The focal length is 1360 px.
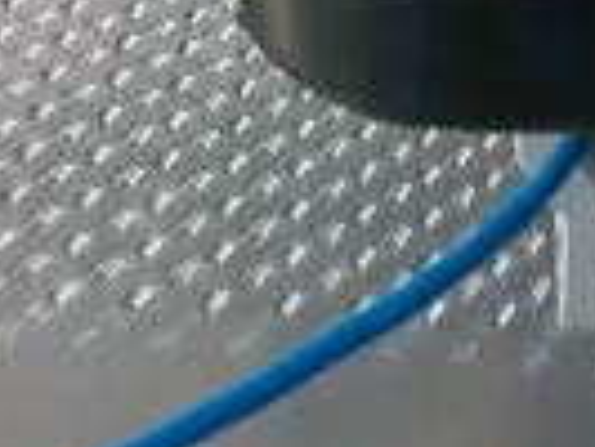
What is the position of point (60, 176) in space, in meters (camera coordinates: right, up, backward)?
(-0.069, 0.014, -0.419)

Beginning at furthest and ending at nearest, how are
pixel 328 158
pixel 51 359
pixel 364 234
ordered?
pixel 328 158 → pixel 364 234 → pixel 51 359

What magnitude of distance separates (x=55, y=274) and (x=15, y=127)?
6.9cm

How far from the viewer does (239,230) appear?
40.2 cm

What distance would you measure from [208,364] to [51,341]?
41 millimetres

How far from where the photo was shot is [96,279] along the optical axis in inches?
15.18

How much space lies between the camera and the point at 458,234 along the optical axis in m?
0.402

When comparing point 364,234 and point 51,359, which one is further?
point 364,234

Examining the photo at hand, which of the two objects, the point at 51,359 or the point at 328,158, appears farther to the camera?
the point at 328,158

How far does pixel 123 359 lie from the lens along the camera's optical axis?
363mm

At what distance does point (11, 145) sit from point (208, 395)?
0.119m

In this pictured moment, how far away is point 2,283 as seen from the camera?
38.3cm

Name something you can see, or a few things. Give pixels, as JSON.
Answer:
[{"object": "blue cable", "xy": [185, 426]}]

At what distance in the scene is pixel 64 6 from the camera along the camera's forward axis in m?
0.488

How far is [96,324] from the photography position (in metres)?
0.372

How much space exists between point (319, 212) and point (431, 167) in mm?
42

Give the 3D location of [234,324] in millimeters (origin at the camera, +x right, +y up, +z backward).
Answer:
(-17, -27, -373)

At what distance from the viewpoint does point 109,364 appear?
1.186ft
